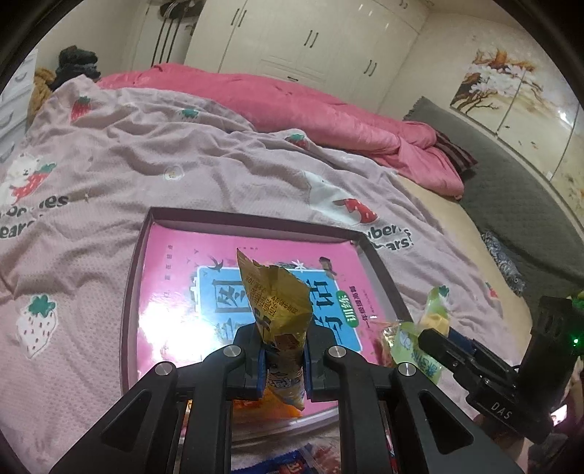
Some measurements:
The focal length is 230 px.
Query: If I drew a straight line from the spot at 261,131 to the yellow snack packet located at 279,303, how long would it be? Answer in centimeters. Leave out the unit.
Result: 56.7
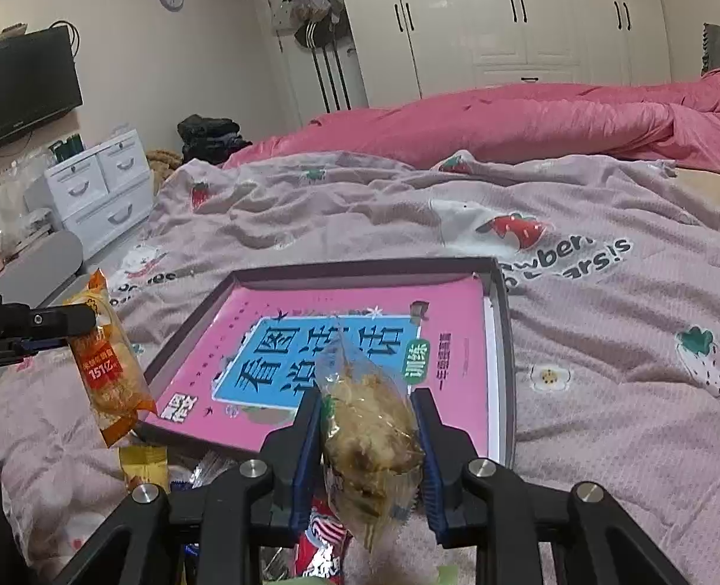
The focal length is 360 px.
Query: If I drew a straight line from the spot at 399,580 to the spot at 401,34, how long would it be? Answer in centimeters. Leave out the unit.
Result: 275.3
